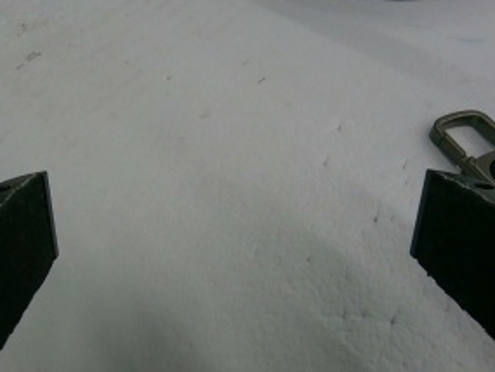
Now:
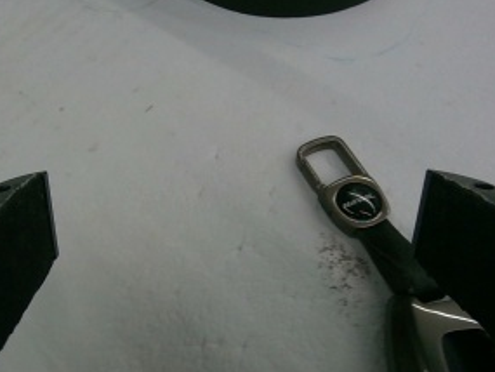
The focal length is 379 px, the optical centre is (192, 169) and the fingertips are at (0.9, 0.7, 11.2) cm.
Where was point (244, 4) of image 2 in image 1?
out of view
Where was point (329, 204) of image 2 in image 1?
[481, 176]
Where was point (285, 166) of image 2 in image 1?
[417, 139]
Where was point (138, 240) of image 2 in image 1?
[261, 205]
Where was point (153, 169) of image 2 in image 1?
[271, 137]
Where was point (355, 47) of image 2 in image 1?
[482, 29]
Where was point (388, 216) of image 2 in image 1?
out of view
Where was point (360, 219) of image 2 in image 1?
out of view
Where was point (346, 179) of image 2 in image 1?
out of view
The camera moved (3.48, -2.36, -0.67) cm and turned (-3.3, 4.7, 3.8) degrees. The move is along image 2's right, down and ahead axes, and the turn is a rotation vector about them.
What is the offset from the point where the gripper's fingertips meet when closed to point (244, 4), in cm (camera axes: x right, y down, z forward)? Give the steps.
In image 1: out of view, so can't triangulate
Depth: about 20.7 cm
Right of the camera = (x - centre x) * depth / focal length = (244 - 192) * 20.7 / 379 = 2.8 cm
Down from the camera = (y - centre y) * depth / focal length = (4 - 169) * 20.7 / 379 = -9.0 cm
Offset = (right, down, depth) - fingertips = (2.8, -9.0, 20.7) - (0.9, 0.7, 11.2) = (1.9, -9.7, 9.5) cm
Between the fingers? no
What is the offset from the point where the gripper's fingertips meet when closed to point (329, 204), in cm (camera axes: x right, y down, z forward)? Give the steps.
In image 1: (481, 176)
Lens distortion: small
Corrected for the turn = (481, 176) rotated by (3.3, -4.7, -3.8) degrees = (434, 137)
Parallax in x = 434 - 329 = 105 px
Pixels from centre = 434 - 192 = 242 px
Depth = (focal length * move right - pixels from centre * move ahead) / parallax = (379 * 3.48 - 242 * (-0.67)) / 105 = (1318.92 - (-162.14)) / 105 = 1481.06 / 105 = 14.1 cm
Right of the camera = (x - centre x) * depth / focal length = (329 - 192) * 14.1 / 379 = 5.1 cm
Down from the camera = (y - centre y) * depth / focal length = (204 - 169) * 14.1 / 379 = 1.3 cm
Offset = (right, down, depth) - fingertips = (5.1, 1.3, 14.1) - (0.9, 0.7, 11.2) = (4.2, 0.6, 2.9) cm
Between the fingers? no
